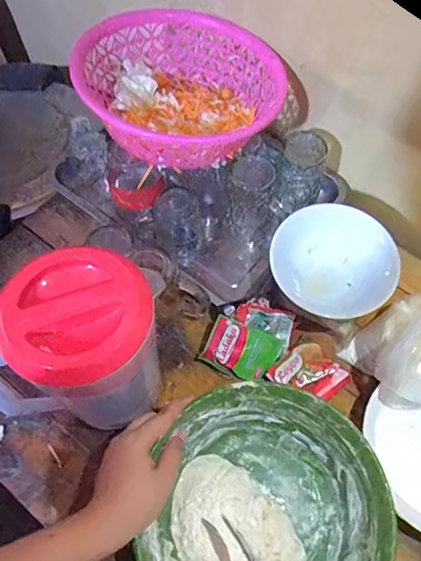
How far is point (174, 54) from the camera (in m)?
0.558
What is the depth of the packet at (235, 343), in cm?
57.8
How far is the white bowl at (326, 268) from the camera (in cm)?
57.3
